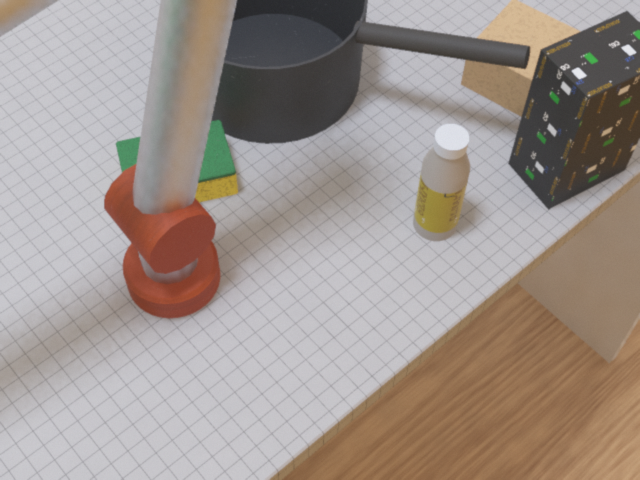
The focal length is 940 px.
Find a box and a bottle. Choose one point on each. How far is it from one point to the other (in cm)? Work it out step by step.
Box: pixel (581, 111), depth: about 82.7 cm
Bottle: pixel (442, 184), depth: about 84.9 cm
Gap across the image: about 13.5 cm
Depth gap = 84.9 - 82.7 = 2.2 cm
Total distance = sqrt(gap across the image^2 + depth gap^2) = sqrt(13.5^2 + 2.2^2) = 13.7 cm
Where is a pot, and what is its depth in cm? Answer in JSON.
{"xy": [324, 78], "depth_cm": 93.1}
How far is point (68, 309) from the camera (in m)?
0.880
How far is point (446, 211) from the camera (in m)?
0.884
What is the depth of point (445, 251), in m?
0.920
